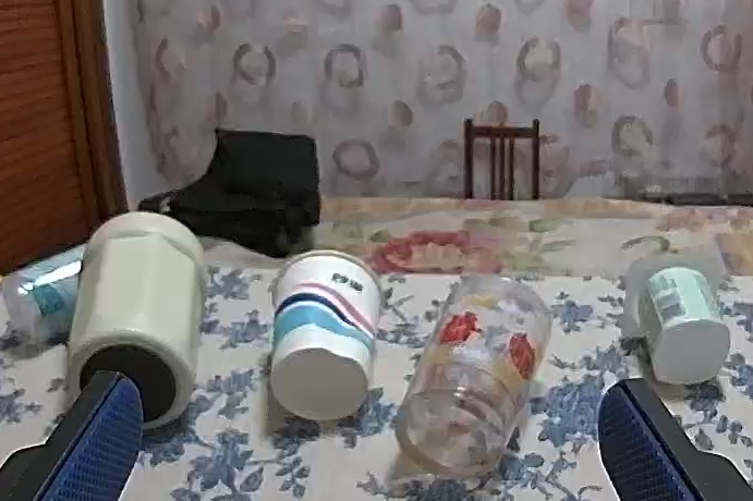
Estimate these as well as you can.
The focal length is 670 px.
**After swapping the positions of the plastic bottle at pixel (39,295) and the paper cup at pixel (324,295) in an editor, which side of the plastic bottle at pixel (39,295) is the paper cup on, right or left?**
Left

**Moving the paper cup only sideways to close the gap with the plastic bottle at pixel (39,295), does it go right or left?**
Left

